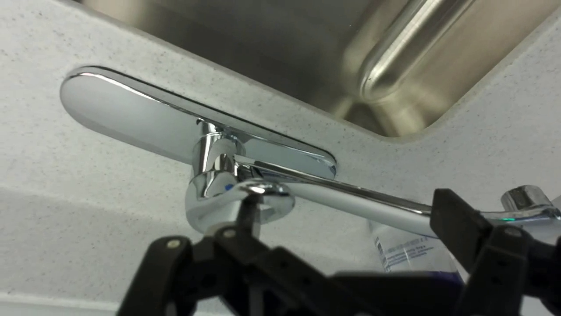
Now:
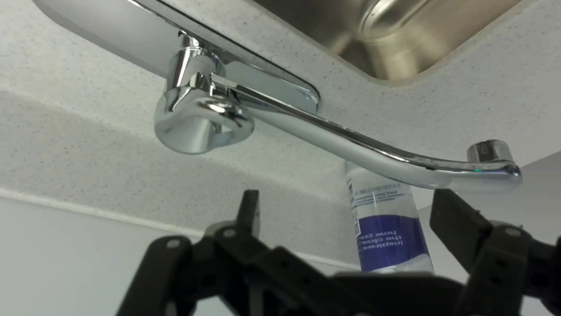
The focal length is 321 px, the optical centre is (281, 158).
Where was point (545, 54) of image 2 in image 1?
[545, 95]
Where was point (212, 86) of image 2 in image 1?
[236, 166]
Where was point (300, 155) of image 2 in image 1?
[321, 219]
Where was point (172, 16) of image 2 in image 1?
[193, 108]
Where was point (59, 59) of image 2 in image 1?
[87, 159]
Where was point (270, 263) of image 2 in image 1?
on the gripper
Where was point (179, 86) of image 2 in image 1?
[205, 171]
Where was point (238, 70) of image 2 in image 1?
[255, 146]
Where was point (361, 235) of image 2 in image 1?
hidden
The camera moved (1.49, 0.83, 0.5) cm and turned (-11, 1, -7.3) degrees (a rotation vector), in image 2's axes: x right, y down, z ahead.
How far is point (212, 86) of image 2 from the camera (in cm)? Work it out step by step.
Same point in image 1: (236, 166)
Lens distortion: small
With the camera's turn undone = (236, 166) rotated by (11, -1, 7.3) degrees = (233, 98)
Shift in x = 233 - 212 = 21 px
Pixels from centre = 233 - 281 = -48 px
Depth = (focal length * move right - pixels from centre * move ahead) / shift = (321 * 1.49 - (-48) * 0.5) / 21 = (478.29 - (-24)) / 21 = 502.29 / 21 = 23.9 cm
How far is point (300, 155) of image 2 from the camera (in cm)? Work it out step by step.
Same point in image 1: (321, 219)
Lens distortion: small
With the camera's turn undone = (321, 219) rotated by (11, -1, 7.3) degrees = (311, 161)
Shift in x = 311 - 300 = 11 px
Pixels from centre = 311 - 281 = 30 px
Depth = (focal length * move right - pixels from centre * move ahead) / shift = (321 * 1.49 - 30 * 0.5) / 11 = (478.29 - 15) / 11 = 463.29 / 11 = 42.1 cm
